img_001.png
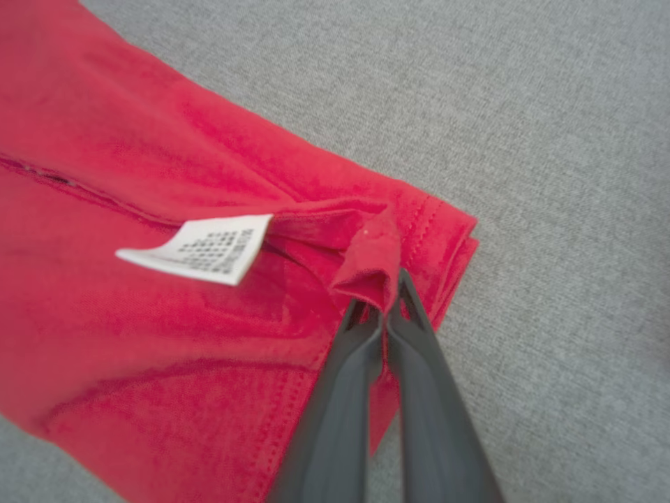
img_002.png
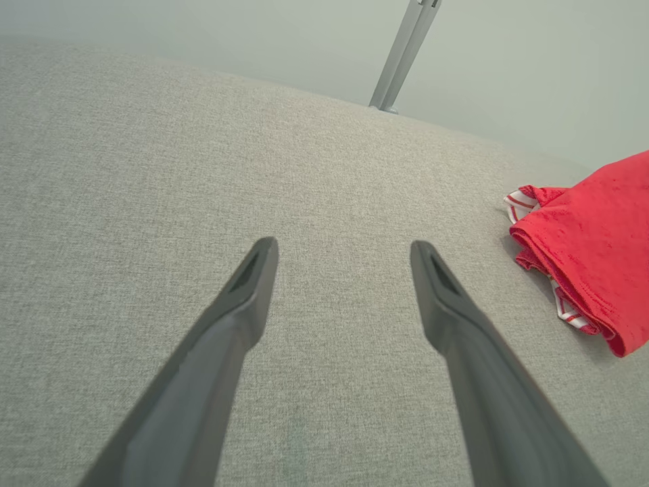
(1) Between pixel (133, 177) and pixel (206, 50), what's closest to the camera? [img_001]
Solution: pixel (133, 177)
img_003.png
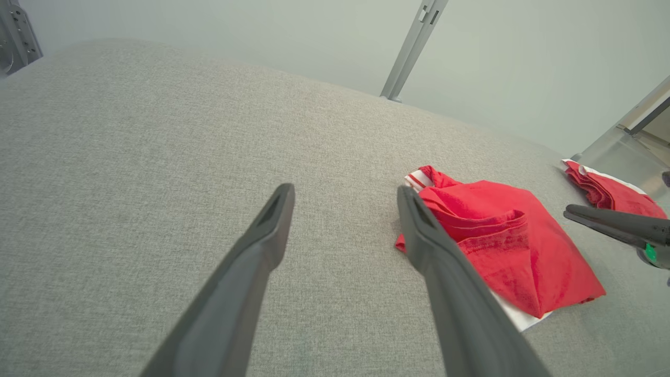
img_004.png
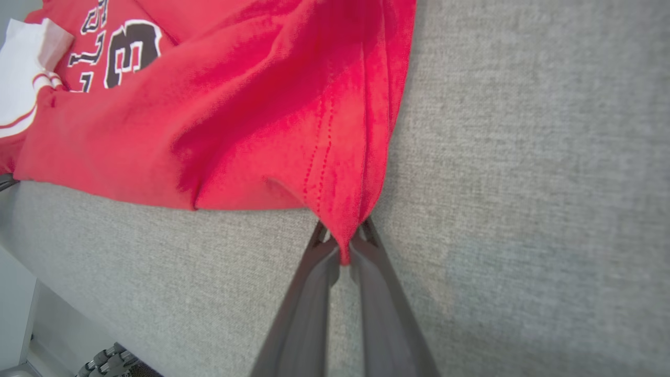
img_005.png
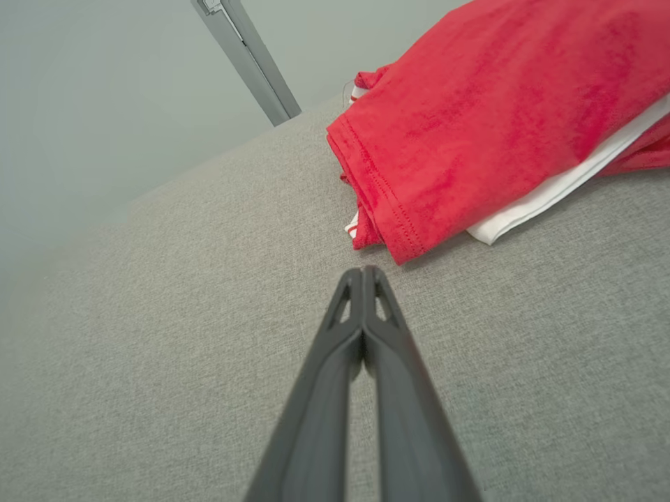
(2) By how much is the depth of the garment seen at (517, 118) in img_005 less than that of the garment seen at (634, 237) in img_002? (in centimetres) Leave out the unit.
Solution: 11.0
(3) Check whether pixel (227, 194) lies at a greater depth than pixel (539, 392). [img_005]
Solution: yes
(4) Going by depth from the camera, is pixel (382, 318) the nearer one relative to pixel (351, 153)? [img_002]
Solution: yes
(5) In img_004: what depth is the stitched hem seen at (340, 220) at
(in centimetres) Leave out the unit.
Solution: 8.5
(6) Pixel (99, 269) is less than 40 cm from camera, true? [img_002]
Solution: yes
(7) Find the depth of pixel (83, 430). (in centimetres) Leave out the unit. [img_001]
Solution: 10.9
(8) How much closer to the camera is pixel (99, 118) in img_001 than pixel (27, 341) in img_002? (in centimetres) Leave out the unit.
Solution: 3.3
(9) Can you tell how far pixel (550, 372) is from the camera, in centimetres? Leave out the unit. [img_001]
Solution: 10.1
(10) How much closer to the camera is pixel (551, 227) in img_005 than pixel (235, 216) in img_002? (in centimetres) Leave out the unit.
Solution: 6.9
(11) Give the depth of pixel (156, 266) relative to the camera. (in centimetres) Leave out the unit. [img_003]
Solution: 17.4
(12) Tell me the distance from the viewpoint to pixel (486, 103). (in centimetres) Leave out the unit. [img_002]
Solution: 78.2
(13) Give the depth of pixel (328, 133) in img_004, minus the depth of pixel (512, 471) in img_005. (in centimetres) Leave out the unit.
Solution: -3.4
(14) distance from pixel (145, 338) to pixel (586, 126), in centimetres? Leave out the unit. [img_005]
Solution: 30.5
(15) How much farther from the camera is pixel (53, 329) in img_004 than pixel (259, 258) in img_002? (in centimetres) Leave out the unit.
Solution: 66.7
